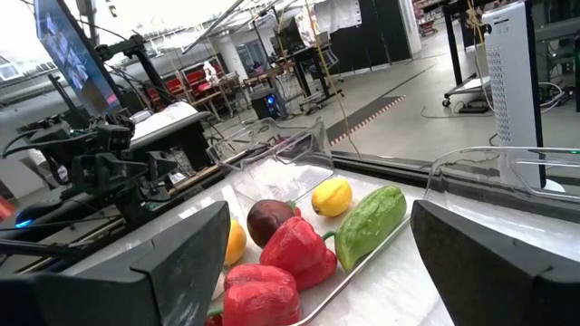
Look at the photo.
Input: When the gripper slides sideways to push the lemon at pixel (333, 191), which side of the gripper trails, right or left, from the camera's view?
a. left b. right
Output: a. left
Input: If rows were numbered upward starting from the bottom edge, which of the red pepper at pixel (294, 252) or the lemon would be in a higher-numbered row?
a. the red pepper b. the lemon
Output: b. the lemon
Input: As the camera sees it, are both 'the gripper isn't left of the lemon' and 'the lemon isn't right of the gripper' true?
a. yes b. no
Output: b. no
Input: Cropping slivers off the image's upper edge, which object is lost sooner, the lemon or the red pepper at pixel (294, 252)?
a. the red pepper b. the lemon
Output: b. the lemon
